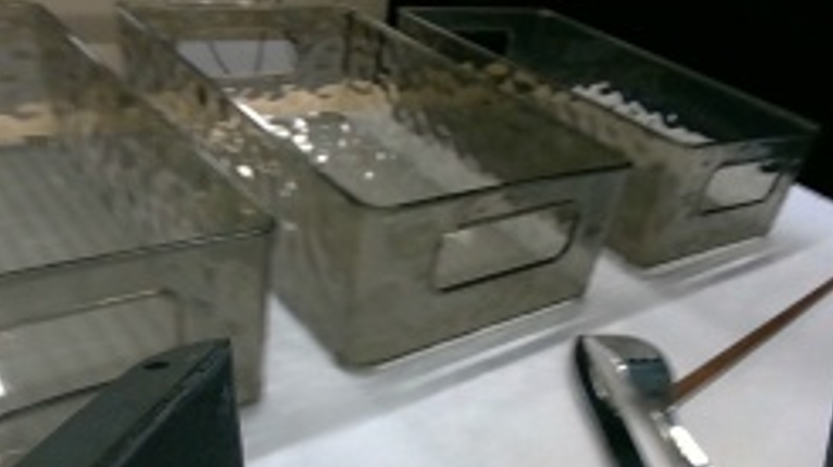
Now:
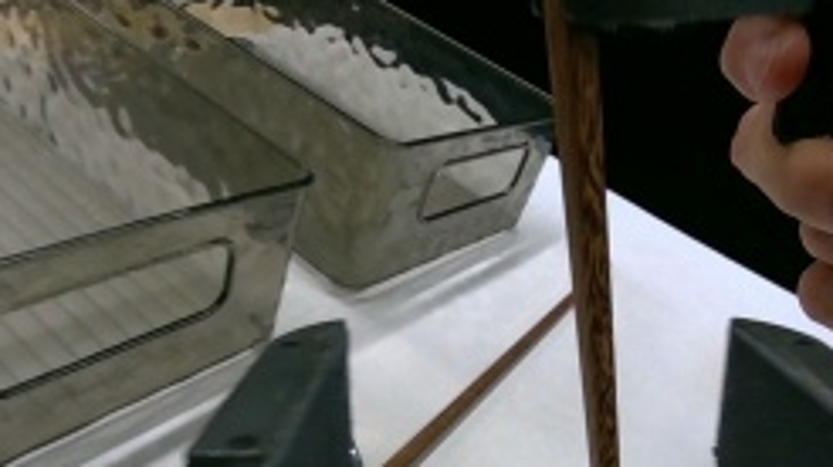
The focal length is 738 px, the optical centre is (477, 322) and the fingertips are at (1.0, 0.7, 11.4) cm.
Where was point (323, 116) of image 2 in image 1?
[626, 130]
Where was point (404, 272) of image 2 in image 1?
[680, 259]
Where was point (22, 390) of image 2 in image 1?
[455, 291]
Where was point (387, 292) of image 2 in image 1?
[667, 273]
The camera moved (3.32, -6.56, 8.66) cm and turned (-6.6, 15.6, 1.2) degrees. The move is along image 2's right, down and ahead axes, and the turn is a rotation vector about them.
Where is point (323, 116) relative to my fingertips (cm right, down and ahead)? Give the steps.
In image 1: (626, 130)
Lens distortion: small
Without the rotation = (626, 130) rotated by (6.6, -15.6, -1.2) degrees = (419, 39)
Parallax in x = 419 - 323 = 96 px
Pixels from centre = 419 - 477 = -58 px
Depth = (focal length × move right - pixels from centre × move ahead) / parallax = (738 × 3.32 - (-58) × 8.66) / 96 = (2450.16 - (-502.28)) / 96 = 2952.44 / 96 = 30.8 cm
Right of the camera = (x - centre x) × depth / focal length = (323 - 477) × 30.8 / 738 = -6.4 cm
Down from the camera = (y - centre y) × depth / focal length = (116 - 322) × 30.8 / 738 = -8.6 cm
From the fingertips = (right, down, depth) - fingertips = (-6.4, -8.6, 30.8) - (1.0, 0.7, 11.4) = (-7.4, -9.3, 19.4) cm
Would the fingertips close on that exact spot? no
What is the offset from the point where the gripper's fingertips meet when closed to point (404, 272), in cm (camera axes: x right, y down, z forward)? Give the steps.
In image 1: (680, 259)
Lens distortion: small
Without the rotation = (680, 259) rotated by (6.6, -15.6, -1.2) degrees = (473, 173)
Parallax in y = 173 - 272 = -99 px
Pixels from centre = 173 - 322 = -149 px
Depth = (focal length × move down - pixels from centre × move ahead) / parallax = (738 × (-6.56) - (-149) × 8.66) / (-99) = (-4841.28 - (-1290.34)) / (-99) = -3550.94 / (-99) = 35.9 cm
Right of the camera = (x - centre x) × depth / focal length = (404 - 477) × 35.9 / 738 = -3.6 cm
Down from the camera = (y - centre y) × depth / focal length = (272 - 322) × 35.9 / 738 = -2.4 cm
From the fingertips = (right, down, depth) - fingertips = (-3.6, -2.4, 35.9) - (1.0, 0.7, 11.4) = (-4.6, -3.1, 24.5) cm
Would the fingertips close on that exact spot? no
